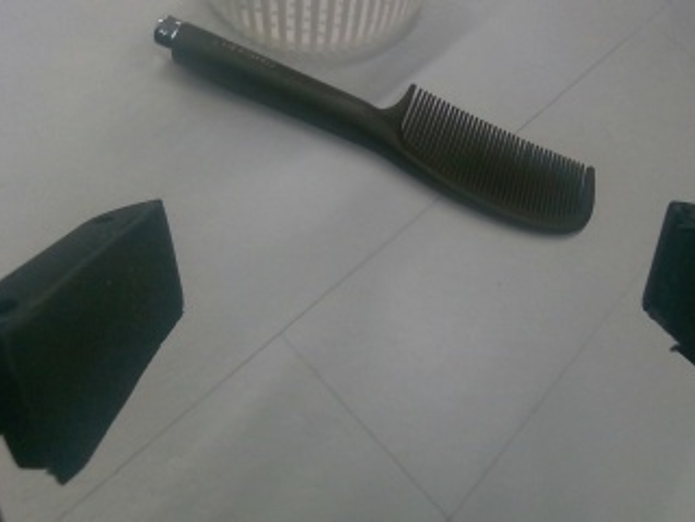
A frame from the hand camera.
The point at column 415, row 377 sits 7 inches from the camera.
In the depth comparison of the point at column 283, row 392 and the point at column 524, row 90, the closer one is the point at column 283, row 392.
Measured from the camera, the point at column 639, row 255 is 9 inches away.
Between the point at column 142, row 151 and the point at column 283, row 392, the distance is 5 inches.
The distance from the camera to the point at column 142, row 151 comes out to 8 inches.
From the viewpoint of this photo, the point at column 613, row 179 is 9 inches away.
